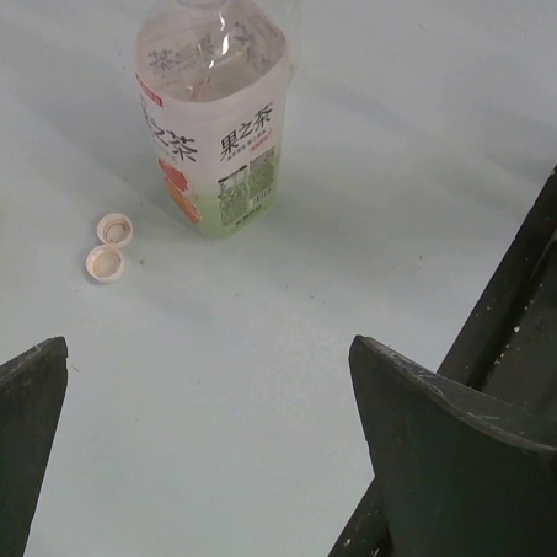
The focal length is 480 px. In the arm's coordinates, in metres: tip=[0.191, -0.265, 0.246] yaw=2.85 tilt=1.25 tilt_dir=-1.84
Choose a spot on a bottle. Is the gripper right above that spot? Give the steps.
Bottle: at (214, 60)
Where the gripper would land: (234, 424)
Error right in the image ≈ -0.001 m
Error up in the image ≈ 0.171 m
Image right, in the arm's axes = (cos(yaw), sin(yaw)) = (cos(2.85), sin(2.85)) = (-0.958, 0.287)
Image up, in the arm's axes = (-sin(yaw), cos(yaw)) = (-0.287, -0.958)
Move = error right × image right + error up × image up = -0.001 × (-0.958, 0.287) + 0.171 × (-0.287, -0.958) = (-0.048, -0.164) m
Target = tip + move = (0.191, -0.265) + (-0.048, -0.164) = (0.143, -0.429) m
Length of the move = √((-0.048)² + (-0.164)²) = 0.171 m
Lined up (within 0.02 m)? 0.171 ≥ 0.02, so no
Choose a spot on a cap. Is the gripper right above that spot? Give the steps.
Cap: at (105, 263)
Where the gripper would land: (234, 424)
Error right in the image ≈ -0.111 m
Error up in the image ≈ 0.136 m
Image right, in the arm's axes = (cos(yaw), sin(yaw)) = (cos(2.85), sin(2.85)) = (-0.958, 0.287)
Image up, in the arm's axes = (-sin(yaw), cos(yaw)) = (-0.287, -0.958)
Move = error right × image right + error up × image up = -0.111 × (-0.958, 0.287) + 0.136 × (-0.287, -0.958) = (0.067, -0.162) m
Target = tip + move = (0.191, -0.265) + (0.067, -0.162) = (0.258, -0.427) m
Length of the move = √(0.067² + (-0.162)²) = 0.175 m
Lined up (within 0.02 m)? 0.175 ≥ 0.02, so no
